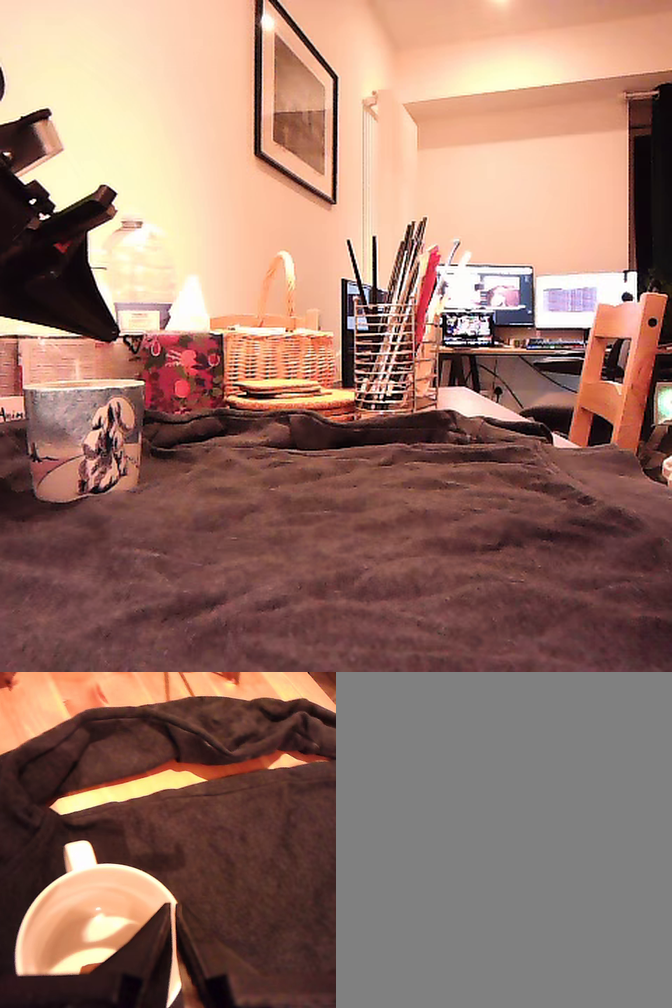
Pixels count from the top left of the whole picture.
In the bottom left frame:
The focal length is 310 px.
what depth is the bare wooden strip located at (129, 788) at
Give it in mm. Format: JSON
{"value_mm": 295}

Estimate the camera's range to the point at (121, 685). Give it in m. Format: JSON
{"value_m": 0.356}

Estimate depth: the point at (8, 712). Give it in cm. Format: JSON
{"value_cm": 29.8}

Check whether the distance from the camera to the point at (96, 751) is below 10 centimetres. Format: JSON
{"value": false}

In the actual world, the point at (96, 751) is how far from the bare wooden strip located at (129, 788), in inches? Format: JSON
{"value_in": 1.8}

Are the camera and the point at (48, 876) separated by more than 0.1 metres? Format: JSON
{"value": true}

